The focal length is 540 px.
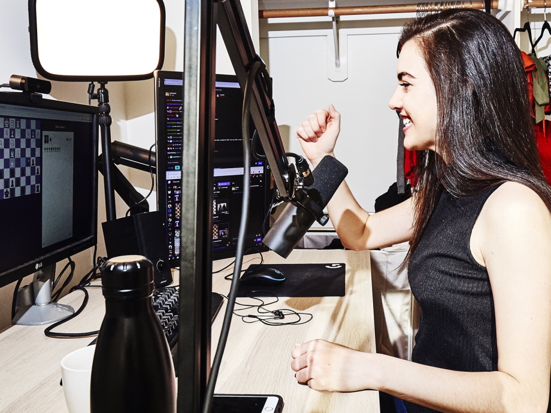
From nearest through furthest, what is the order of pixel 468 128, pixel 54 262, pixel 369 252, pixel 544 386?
pixel 544 386 < pixel 468 128 < pixel 54 262 < pixel 369 252

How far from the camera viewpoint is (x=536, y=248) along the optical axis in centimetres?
78

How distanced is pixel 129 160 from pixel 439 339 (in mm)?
987

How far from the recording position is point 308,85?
2583 mm

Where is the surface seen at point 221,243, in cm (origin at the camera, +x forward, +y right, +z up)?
(160, -15, -11)

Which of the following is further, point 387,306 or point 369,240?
point 387,306

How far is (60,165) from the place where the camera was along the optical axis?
1.22 meters

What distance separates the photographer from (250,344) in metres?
1.03

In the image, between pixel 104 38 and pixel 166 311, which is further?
pixel 104 38

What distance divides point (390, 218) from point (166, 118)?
0.65 meters

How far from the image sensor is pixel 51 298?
1260mm

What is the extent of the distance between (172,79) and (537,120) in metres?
1.45

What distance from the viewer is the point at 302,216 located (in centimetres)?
69

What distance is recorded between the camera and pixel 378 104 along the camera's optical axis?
2.54 meters

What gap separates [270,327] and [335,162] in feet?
1.20

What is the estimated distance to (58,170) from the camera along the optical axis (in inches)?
47.7

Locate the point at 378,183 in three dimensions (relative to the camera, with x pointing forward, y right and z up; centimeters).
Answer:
(258, 51, 11)

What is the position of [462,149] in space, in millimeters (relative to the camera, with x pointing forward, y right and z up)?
(964, 347, 105)

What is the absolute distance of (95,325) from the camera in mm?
1149

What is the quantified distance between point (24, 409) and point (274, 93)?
81.3 inches

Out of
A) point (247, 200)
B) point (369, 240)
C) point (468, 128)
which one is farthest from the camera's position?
point (369, 240)

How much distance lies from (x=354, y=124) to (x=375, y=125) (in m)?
0.10

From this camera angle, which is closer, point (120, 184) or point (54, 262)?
point (54, 262)
